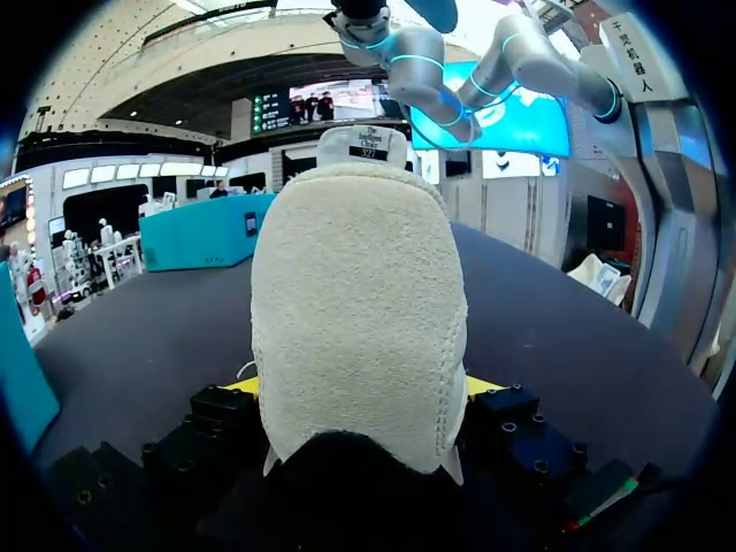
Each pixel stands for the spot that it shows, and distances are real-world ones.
The spot at (x=184, y=397) lies at a distance from the spot at (x=184, y=269) of about 428 mm.
From the lens, the spot at (x=184, y=269) is about 433 mm away.
Comparing the spot at (x=507, y=167) with the spot at (x=227, y=251), the nearer to the camera is the spot at (x=227, y=251).
In the comparison between the spot at (x=228, y=372) and the spot at (x=465, y=167), the closer to the camera is the spot at (x=228, y=372).
The estimated depth of the spot at (x=184, y=397) from the camera is 124 mm.
The distance between the lens and the spot at (x=219, y=127) is 4728 mm.
